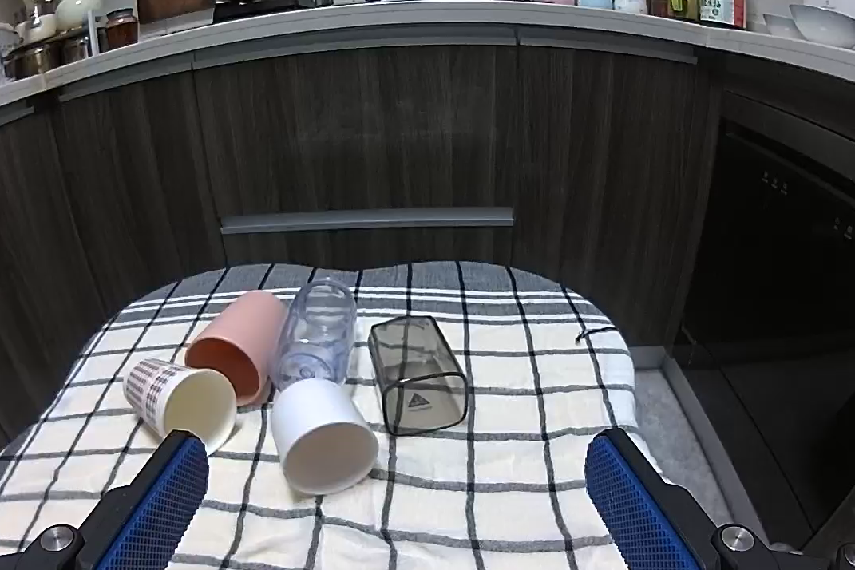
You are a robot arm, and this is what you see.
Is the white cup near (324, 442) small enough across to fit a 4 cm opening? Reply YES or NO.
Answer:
NO.
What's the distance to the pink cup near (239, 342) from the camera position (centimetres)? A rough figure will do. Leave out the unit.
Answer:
39
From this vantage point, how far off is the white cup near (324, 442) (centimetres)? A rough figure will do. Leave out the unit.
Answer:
31
